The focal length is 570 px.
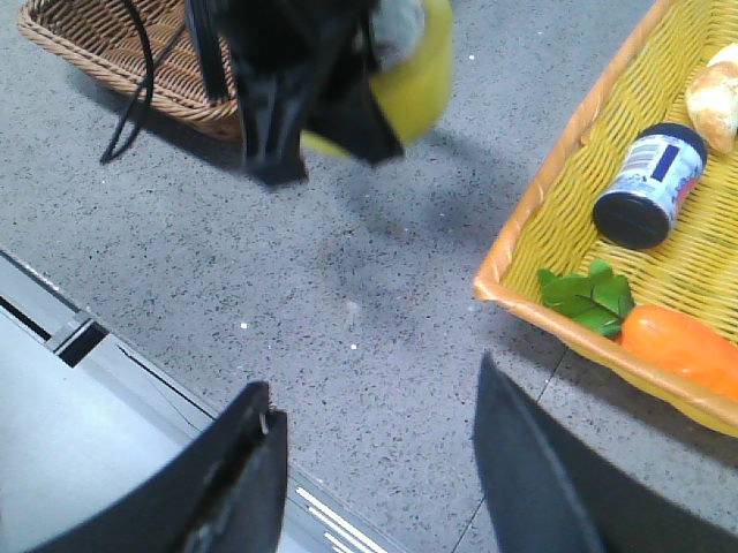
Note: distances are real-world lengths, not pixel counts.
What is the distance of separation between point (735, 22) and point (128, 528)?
0.555 m

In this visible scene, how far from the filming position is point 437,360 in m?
0.346

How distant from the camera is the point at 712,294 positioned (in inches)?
13.88

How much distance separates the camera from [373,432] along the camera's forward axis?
1.061 ft

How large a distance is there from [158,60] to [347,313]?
30.3 centimetres

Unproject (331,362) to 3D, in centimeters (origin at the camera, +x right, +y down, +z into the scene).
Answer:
(-2.1, 6.1, 34.9)

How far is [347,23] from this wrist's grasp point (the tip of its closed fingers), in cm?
16.8

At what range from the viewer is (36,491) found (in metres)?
1.105

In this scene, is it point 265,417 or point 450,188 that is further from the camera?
point 450,188

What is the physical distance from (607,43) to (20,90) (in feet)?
1.742

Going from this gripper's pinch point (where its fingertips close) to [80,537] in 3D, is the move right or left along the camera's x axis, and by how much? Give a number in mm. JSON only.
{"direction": "left", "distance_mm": 35}

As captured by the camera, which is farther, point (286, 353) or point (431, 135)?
point (431, 135)

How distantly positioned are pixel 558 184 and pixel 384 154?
13.2 centimetres

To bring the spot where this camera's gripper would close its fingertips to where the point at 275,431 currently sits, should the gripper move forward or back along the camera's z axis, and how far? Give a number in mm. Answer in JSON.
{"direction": "back", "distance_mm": 20}

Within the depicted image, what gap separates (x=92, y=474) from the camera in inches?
43.81

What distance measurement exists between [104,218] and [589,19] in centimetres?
46.1

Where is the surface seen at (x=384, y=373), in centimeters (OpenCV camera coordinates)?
(1.2, 6.7, 34.3)

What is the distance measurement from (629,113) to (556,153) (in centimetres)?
9.5

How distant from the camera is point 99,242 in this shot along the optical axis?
0.413 m

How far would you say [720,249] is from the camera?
1.219 ft

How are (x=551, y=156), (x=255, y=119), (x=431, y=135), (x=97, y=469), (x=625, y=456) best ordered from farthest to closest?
(x=97, y=469)
(x=431, y=135)
(x=551, y=156)
(x=625, y=456)
(x=255, y=119)

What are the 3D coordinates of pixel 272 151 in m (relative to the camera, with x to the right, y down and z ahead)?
(-0.035, -0.043, 0.217)

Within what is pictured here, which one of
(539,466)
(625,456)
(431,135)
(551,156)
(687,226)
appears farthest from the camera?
(431,135)

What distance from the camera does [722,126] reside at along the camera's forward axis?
0.396 meters

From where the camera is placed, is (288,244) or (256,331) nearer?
(256,331)

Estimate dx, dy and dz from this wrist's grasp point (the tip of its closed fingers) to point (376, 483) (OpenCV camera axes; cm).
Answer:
(0.3, 8.7, 19.1)

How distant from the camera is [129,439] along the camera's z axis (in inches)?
44.93
